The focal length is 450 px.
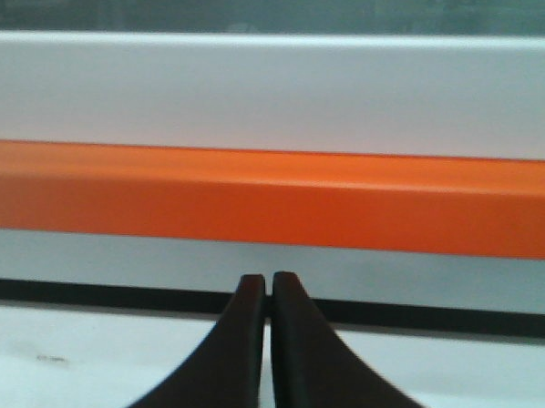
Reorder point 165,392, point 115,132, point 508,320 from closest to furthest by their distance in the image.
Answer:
point 165,392
point 115,132
point 508,320

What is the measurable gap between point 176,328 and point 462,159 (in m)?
0.127

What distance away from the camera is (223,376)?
2.84 inches

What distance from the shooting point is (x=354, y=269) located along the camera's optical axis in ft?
0.565

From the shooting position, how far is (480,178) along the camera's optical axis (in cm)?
14.1

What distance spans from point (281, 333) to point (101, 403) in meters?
0.102

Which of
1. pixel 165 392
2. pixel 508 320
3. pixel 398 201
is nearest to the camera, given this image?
pixel 165 392

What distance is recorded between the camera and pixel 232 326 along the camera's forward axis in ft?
0.292

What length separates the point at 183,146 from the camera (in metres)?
0.161

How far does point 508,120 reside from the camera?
0.474 ft

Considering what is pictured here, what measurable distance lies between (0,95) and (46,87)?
0.059ft

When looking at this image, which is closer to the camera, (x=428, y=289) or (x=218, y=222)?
(x=218, y=222)

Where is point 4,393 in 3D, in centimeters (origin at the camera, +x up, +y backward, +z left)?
(-6.9, -16.4, 9.7)

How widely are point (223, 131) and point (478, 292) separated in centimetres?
11.4

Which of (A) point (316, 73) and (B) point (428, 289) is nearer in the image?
(A) point (316, 73)

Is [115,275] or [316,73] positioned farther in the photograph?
[115,275]

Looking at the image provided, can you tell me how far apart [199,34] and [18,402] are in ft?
0.468

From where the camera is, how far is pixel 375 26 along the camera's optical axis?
149 millimetres

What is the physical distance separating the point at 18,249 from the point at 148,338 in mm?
64

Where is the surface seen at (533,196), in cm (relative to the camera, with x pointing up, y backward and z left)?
(0.2, -13.5, -7.7)

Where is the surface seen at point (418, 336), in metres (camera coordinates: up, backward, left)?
(-0.052, -0.180, -0.058)

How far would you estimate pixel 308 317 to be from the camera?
0.305ft

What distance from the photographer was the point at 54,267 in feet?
0.618
